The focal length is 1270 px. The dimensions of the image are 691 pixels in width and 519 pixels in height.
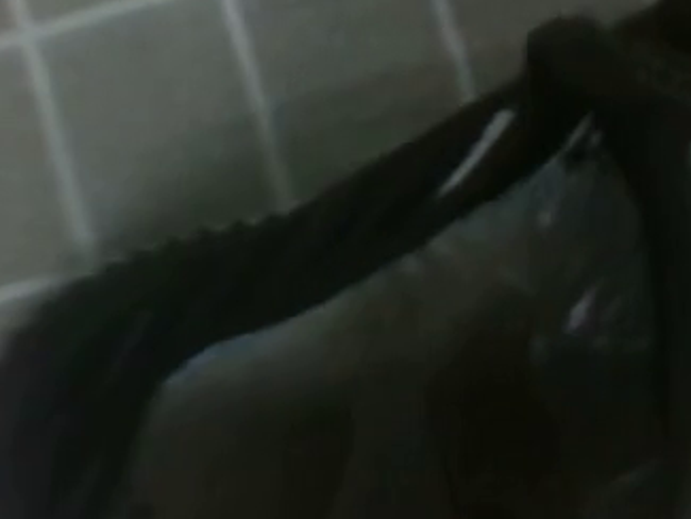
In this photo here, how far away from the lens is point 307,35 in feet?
0.79

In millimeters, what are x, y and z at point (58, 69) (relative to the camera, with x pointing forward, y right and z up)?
(235, -54, 36)

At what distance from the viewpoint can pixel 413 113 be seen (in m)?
0.24

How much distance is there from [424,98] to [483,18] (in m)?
0.02

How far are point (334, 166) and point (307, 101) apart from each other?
0.01 m

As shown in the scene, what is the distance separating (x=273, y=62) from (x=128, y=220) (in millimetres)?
40

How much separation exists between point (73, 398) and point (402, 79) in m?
0.09

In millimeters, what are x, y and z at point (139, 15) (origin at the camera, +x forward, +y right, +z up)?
(237, -39, 46)

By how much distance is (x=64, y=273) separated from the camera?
23.5 centimetres

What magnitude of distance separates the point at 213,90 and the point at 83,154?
27 millimetres

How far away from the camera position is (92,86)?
236 millimetres

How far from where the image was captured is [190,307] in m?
0.22

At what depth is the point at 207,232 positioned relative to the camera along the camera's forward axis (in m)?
0.24

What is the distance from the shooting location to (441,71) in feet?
0.80

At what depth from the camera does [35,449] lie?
0.23 meters

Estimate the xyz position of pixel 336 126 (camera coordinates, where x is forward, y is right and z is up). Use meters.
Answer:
(0.242, -0.002, 0.025)

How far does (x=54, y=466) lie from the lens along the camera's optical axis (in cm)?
22.4

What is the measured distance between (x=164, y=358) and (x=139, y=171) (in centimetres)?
3.7
